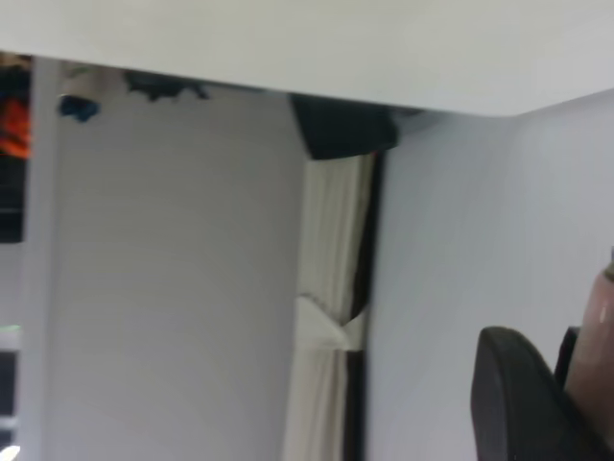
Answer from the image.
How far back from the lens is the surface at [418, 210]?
about 100.0 cm

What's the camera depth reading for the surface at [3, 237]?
about 301.8 cm

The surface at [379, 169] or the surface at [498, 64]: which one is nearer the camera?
the surface at [498, 64]

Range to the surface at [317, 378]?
about 131.8 cm

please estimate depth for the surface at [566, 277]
about 59.5 cm

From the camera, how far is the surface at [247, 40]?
about 45.5 cm

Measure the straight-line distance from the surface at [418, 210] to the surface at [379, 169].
about 24.9 cm

